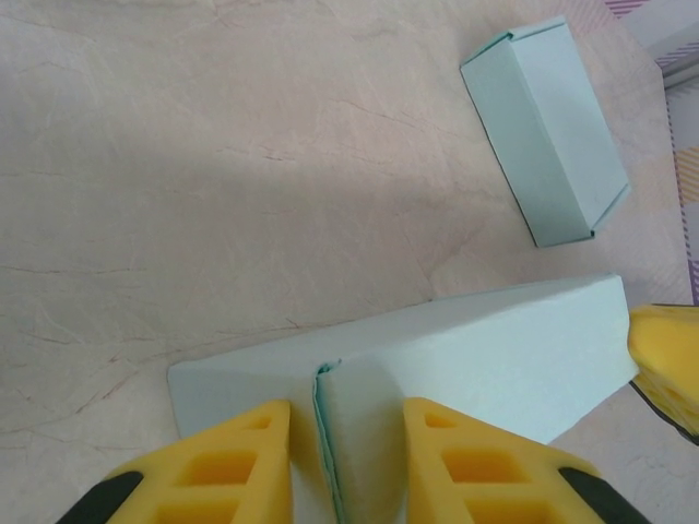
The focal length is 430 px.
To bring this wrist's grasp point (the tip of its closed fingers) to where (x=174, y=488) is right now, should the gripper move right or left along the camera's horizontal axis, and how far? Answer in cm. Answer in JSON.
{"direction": "left", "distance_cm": 2.5}

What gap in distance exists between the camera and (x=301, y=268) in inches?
8.00

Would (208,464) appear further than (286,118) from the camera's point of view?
No

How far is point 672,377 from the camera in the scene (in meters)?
0.161

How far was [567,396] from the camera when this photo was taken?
0.438 ft

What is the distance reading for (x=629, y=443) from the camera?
14.68 inches

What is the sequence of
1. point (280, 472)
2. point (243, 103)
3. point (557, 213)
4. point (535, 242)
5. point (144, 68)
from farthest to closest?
1. point (535, 242)
2. point (557, 213)
3. point (243, 103)
4. point (144, 68)
5. point (280, 472)

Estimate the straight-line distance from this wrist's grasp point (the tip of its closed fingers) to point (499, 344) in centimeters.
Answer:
5.0

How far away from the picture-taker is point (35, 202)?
144mm

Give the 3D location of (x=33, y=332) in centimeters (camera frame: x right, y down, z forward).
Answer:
(-10.1, 2.2, 13.8)

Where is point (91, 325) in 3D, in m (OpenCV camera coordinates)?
(-0.088, 0.022, 0.148)

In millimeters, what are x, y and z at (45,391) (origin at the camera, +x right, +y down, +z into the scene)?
(-97, 42, 138)

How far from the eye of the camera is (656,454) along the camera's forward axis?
0.402 meters

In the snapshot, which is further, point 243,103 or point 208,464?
point 243,103

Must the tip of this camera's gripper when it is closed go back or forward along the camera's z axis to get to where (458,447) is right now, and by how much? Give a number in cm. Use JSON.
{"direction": "back", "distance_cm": 2.2}

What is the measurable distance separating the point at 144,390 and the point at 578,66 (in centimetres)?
37.7

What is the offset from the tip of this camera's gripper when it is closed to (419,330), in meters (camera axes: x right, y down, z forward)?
(0.019, -0.018, 0.019)

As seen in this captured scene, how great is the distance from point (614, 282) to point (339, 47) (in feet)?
0.607

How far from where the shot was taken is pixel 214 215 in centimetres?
18.2

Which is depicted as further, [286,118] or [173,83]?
[286,118]

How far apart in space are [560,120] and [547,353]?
23.3 cm

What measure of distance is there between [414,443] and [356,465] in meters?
0.015

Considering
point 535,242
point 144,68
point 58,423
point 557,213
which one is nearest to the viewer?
point 58,423

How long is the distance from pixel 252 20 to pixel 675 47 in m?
0.700

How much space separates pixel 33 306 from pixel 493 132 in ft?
0.967

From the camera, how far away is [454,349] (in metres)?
0.106

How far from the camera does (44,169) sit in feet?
0.484
